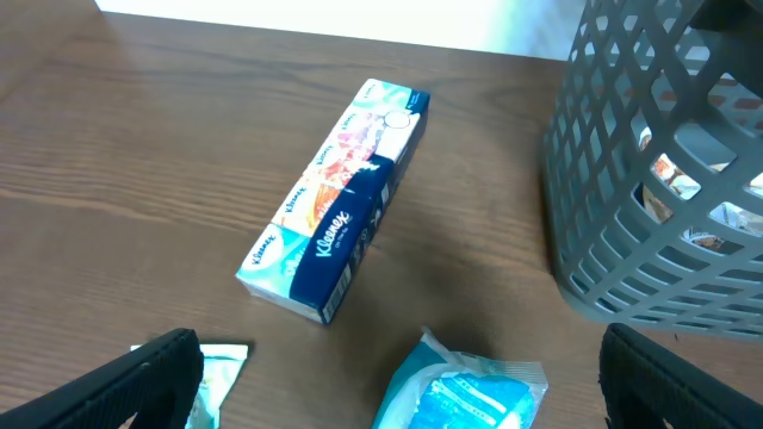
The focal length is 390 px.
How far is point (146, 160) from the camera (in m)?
0.432
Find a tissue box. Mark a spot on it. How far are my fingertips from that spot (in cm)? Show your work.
Where the fingertips would meet: at (380, 352), depth ~ 9.5 cm
Tissue box: at (303, 260), depth ~ 30.5 cm
Forward = object depth - fingertip depth = 30.5 - 9.5 = 21.0 cm
Right of the fingertips ~ -6.2 cm
Down from the fingertips ~ 0.2 cm
Straight-line distance = sqrt(forward**2 + right**2 + down**2) = sqrt(21.0**2 + (-6.2)**2 + 0.2**2) = 21.9 cm
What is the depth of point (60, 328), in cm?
32.5
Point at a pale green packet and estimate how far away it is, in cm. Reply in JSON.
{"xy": [208, 398], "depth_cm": 8.7}
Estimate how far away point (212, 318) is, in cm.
33.1
